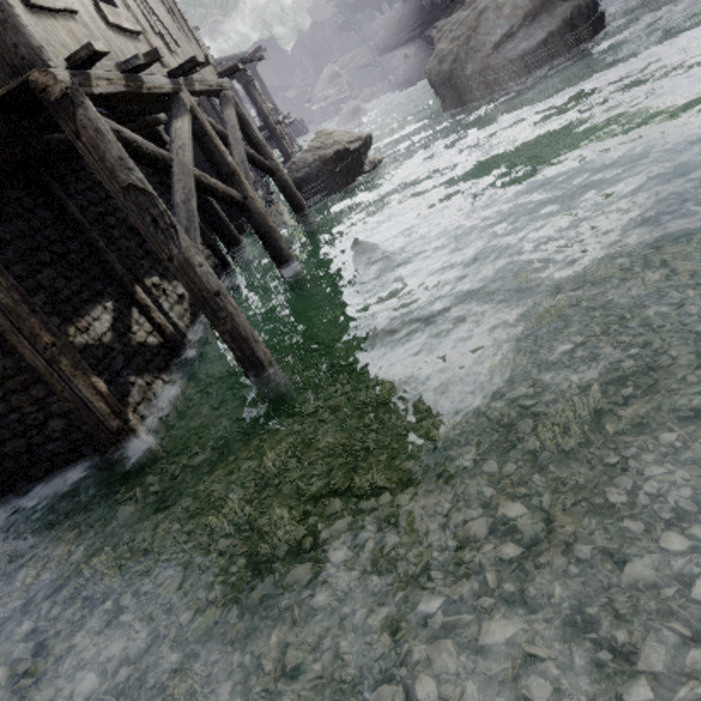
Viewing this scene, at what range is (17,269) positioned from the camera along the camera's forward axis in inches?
307

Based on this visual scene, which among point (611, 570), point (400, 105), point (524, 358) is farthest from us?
point (400, 105)

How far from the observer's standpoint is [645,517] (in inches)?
145

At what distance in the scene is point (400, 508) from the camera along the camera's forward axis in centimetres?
495

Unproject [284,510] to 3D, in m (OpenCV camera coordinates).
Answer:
(-0.66, 1.66, 5.57)

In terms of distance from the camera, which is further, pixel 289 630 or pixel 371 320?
pixel 371 320

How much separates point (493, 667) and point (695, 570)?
4.58ft

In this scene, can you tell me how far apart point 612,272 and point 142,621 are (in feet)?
21.7

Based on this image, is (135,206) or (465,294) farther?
(465,294)

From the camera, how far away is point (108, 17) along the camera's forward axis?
8.97m

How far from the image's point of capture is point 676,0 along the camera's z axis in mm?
17230

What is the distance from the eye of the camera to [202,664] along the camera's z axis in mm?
4425

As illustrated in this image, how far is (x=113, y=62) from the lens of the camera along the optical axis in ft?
27.1

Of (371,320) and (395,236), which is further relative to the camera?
(395,236)

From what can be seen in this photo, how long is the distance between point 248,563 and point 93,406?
3901mm

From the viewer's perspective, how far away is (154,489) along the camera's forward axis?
7416 millimetres

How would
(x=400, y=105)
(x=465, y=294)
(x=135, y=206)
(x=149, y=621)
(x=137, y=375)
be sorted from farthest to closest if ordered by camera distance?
(x=400, y=105) → (x=137, y=375) → (x=465, y=294) → (x=135, y=206) → (x=149, y=621)

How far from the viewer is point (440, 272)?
9576mm

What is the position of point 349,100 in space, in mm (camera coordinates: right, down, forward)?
(171, -22963, 52714)

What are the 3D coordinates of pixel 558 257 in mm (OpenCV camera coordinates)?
(3061, -1340, 7928)

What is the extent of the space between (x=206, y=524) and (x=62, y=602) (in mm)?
1768

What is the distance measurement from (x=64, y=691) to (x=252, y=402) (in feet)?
14.4

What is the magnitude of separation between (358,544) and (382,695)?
146 cm
